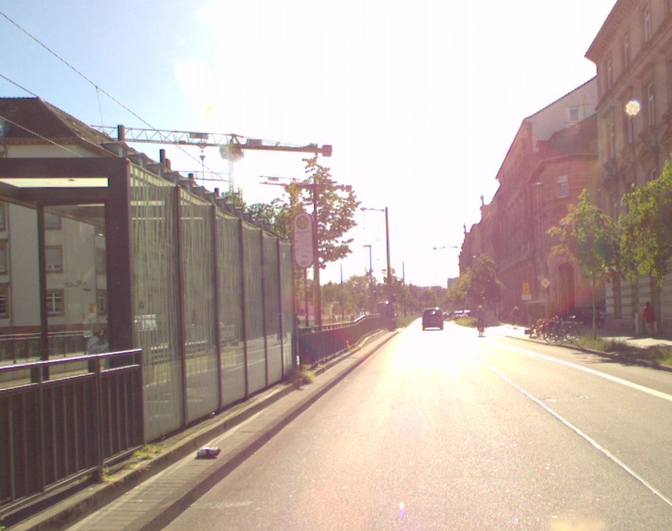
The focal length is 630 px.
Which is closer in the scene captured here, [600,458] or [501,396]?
[600,458]

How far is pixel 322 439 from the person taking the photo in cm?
749

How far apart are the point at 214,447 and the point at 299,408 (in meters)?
3.17

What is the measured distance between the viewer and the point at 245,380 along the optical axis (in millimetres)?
9448

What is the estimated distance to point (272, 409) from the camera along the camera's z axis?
9223 millimetres

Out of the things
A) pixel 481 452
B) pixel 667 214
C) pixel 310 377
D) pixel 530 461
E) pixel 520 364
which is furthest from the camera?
pixel 520 364

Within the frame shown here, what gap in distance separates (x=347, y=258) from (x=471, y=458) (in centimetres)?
1297

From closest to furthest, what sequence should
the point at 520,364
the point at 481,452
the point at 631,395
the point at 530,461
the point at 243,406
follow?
the point at 530,461 < the point at 481,452 < the point at 243,406 < the point at 631,395 < the point at 520,364

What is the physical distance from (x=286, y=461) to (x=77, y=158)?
3444mm

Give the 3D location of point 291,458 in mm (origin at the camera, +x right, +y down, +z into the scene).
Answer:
(-421, 2020, 6629)

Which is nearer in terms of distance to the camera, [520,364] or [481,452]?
[481,452]

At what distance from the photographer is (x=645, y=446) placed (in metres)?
6.64

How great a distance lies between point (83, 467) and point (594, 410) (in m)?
7.10

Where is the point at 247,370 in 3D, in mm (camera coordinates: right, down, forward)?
(-1247, 1564, 9506)

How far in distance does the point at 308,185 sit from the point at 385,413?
10914 mm

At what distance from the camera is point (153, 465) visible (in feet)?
18.6

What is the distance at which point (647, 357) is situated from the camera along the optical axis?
16967mm

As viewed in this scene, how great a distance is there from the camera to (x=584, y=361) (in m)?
17.7

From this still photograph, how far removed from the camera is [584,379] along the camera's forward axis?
13.2m

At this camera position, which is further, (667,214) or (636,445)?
(667,214)

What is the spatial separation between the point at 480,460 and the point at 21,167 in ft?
16.8

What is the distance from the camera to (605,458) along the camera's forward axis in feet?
19.4

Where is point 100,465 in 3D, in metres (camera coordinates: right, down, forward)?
(-1.76, 1.53, 5.02)
